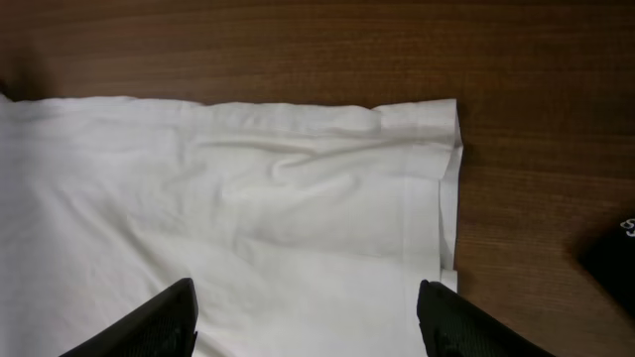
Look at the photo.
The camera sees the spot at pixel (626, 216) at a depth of 202 millimeters.
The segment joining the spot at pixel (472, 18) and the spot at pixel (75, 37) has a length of 395 millimeters.
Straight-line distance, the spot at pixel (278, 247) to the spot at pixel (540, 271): 184 millimeters.
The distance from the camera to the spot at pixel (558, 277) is 207 millimeters.
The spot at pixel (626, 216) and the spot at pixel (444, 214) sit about 108 millimeters from each other.
